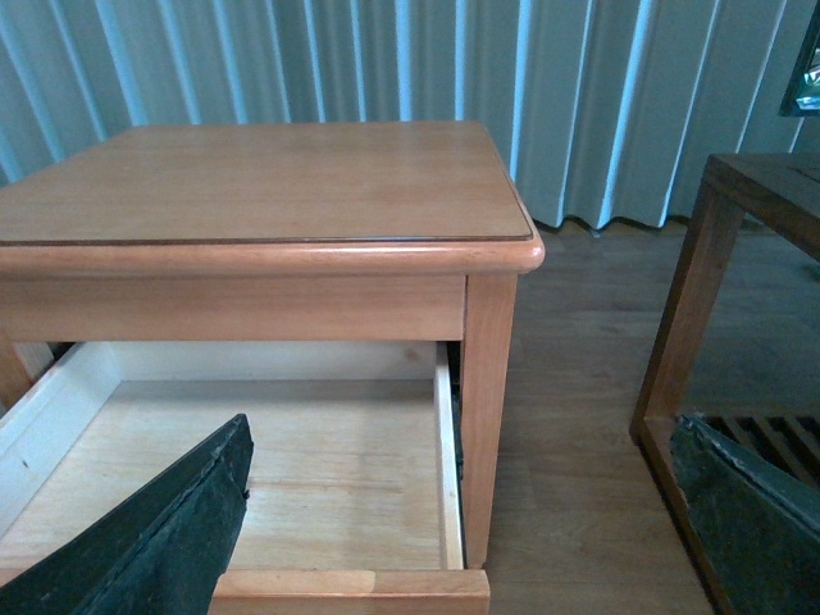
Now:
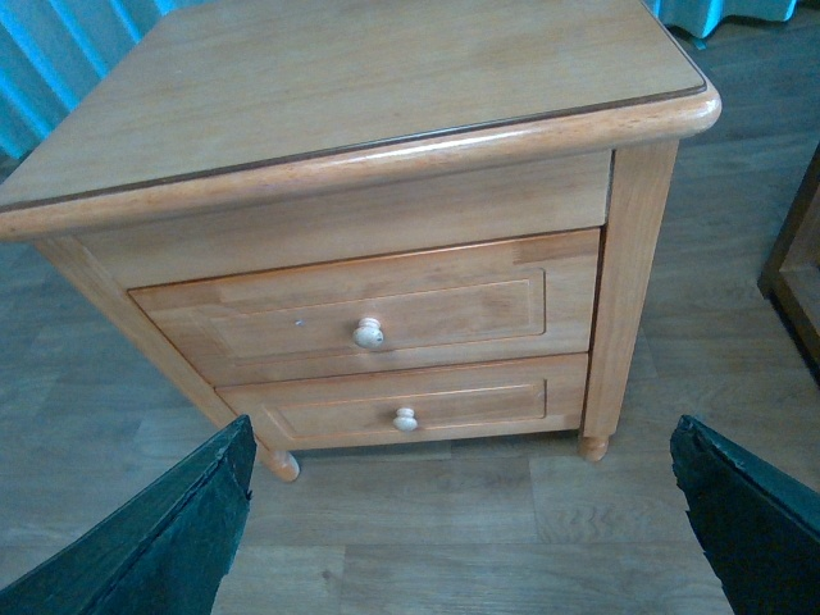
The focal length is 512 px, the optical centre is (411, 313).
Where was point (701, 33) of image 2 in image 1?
[596, 225]
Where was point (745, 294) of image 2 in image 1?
[617, 440]
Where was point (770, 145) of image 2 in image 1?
[646, 318]
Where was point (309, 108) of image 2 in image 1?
[226, 209]
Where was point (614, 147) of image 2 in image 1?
[465, 273]
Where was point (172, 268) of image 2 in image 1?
[67, 327]
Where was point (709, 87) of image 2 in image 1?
[535, 237]
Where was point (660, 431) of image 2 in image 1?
[534, 562]
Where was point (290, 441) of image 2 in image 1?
hidden
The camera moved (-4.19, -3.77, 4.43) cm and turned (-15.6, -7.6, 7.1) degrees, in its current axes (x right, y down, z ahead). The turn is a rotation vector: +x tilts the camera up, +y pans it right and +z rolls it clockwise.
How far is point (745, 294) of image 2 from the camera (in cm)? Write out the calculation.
In image 1: (617, 440)
Lens distortion: small
Corrected for the turn = (617, 440) rotated by (15.6, 7.6, -7.1) degrees = (701, 270)
Parallax in x = 701 - 745 = -44 px
Pixels from centre = 701 - 411 = 290 px
Depth = (focal length * move right - pixels from centre * move ahead) / parallax = (512 * (-4.19) - 290 * 4.43) / (-44) = (-2145.28 - 1284.7) / (-44) = -3429.98 / (-44) = 78.0 cm
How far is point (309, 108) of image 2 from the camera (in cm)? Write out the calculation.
In image 1: (226, 209)
Lens distortion: small
Corrected for the turn = (226, 209) rotated by (15.6, 7.6, -7.1) degrees = (266, 81)
Parallax in x = 266 - 309 = -43 px
Pixels from centre = 266 - 411 = -145 px
Depth = (focal length * move right - pixels from centre * move ahead) / parallax = (512 * (-4.19) - (-145) * 4.43) / (-43) = (-2145.28 - (-642.35)) / (-43) = -1502.93 / (-43) = 35.0 cm
